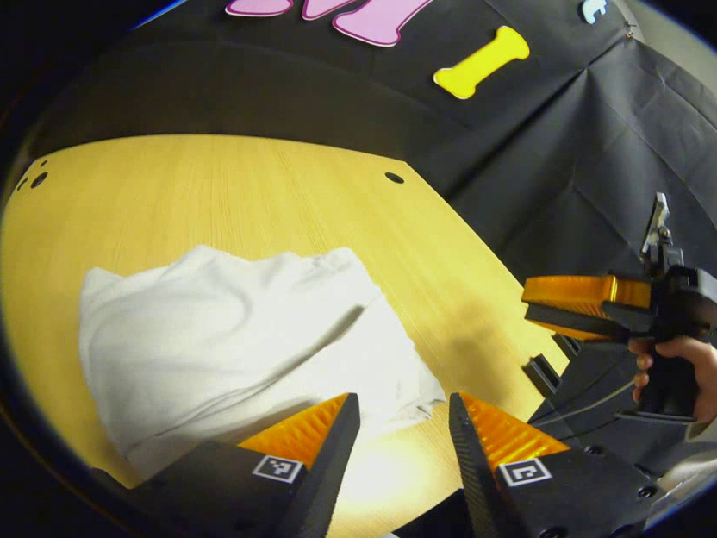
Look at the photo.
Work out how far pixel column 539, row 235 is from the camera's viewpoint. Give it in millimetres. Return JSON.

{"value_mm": 763}

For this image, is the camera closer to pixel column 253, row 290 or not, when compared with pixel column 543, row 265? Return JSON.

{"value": true}

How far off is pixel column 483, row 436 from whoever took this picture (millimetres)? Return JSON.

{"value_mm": 85}

